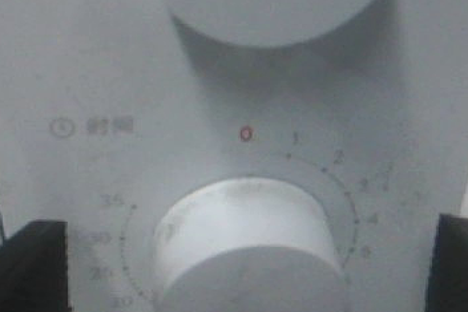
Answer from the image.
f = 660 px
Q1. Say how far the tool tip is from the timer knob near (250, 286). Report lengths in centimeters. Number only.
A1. 0.6

